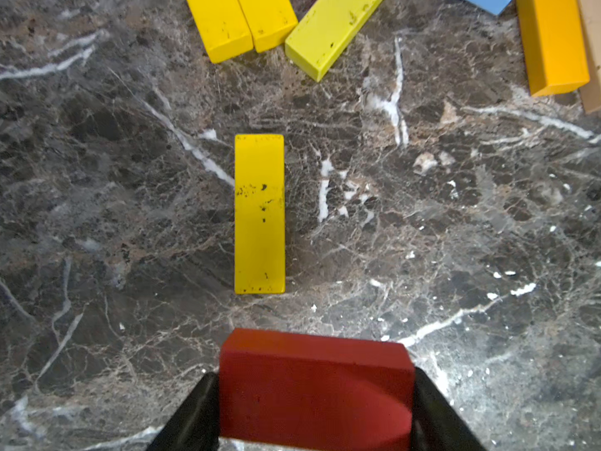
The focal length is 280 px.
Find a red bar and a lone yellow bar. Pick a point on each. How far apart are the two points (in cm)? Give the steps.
Red bar: at (315, 395), depth ~ 8.7 cm
Lone yellow bar: at (259, 214), depth ~ 16.7 cm
Offset across the image ~ 6.3 cm
Depth offset = 16.7 - 8.7 = 8.0 cm
Total distance = sqrt(offset across the image**2 + depth offset**2) = sqrt(6.3**2 + 8.0**2) = 10.2 cm
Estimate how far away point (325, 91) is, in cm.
18.9
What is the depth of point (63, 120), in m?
0.179
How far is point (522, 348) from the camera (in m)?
0.184
